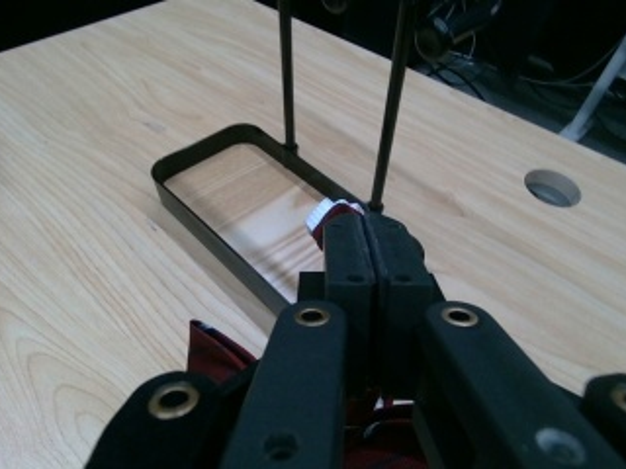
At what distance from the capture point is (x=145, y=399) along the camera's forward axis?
5.9 cm

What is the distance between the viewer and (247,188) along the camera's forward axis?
0.340 meters

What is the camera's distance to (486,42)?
1659 mm

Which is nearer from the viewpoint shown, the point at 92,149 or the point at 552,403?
the point at 552,403

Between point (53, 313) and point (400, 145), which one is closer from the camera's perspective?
point (53, 313)

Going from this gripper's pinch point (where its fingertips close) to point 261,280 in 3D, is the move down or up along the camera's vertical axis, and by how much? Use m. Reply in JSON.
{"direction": "down", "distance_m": 0.022}

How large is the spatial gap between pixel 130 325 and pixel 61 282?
0.062m

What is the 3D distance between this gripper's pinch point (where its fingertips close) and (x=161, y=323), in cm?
19.8

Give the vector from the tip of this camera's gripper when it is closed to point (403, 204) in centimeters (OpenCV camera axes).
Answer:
(6.3, -3.2, 23.9)

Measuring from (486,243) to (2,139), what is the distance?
425 millimetres

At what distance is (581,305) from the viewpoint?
0.960ft

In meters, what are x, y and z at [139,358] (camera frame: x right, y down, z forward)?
(-0.103, 0.074, 0.255)

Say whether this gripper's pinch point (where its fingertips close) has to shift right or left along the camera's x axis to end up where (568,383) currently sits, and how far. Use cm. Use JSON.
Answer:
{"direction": "right", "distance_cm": 14.5}

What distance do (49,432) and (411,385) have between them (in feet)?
0.749

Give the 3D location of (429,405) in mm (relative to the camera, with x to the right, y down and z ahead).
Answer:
(21, 30, 75)

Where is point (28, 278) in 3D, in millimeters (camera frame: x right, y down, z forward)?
(-191, 30, 289)

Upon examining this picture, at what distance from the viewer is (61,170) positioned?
35.9cm

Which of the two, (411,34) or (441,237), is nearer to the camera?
(411,34)

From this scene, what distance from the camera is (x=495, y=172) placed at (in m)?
0.382

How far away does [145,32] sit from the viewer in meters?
0.526

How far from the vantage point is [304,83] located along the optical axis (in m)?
0.466

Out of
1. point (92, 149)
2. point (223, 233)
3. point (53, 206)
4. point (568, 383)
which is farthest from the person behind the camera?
point (92, 149)

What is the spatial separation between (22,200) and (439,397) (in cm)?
36.7

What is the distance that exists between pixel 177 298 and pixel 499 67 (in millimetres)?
1603

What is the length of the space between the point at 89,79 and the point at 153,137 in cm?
13.2

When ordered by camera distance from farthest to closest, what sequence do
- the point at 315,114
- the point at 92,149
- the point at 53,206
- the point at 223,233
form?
the point at 315,114 → the point at 92,149 → the point at 53,206 → the point at 223,233

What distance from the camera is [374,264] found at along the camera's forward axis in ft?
0.294
